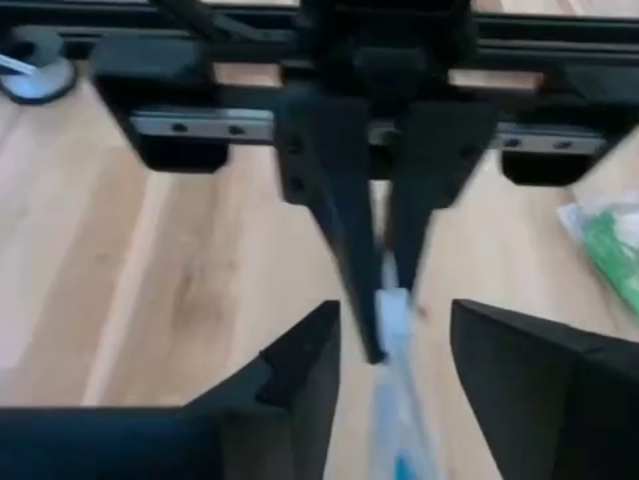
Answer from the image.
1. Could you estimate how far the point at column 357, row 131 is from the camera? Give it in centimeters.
13.0cm
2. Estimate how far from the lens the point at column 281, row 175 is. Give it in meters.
0.157m
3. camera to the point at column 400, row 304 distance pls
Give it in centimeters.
12.4cm
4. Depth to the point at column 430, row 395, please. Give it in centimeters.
26.8cm
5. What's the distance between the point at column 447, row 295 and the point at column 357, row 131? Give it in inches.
8.1in
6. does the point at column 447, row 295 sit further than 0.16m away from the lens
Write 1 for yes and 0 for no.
1
